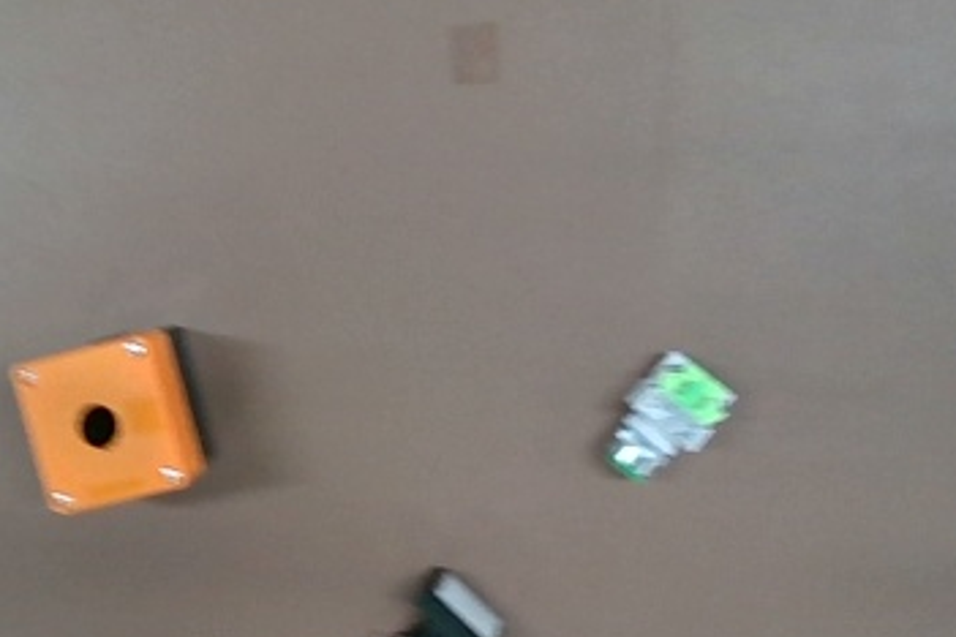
Give your best guess for how wide the orange box seen at x=110, y=420 is. Use centimetres. -> The width of the orange box seen at x=110, y=420 is 8.1 cm.
From where this photo was taken, how far away is the orange box seen at x=110, y=420, in centimetres? -> The z-distance from the camera to the orange box seen at x=110, y=420 is 52.6 cm.
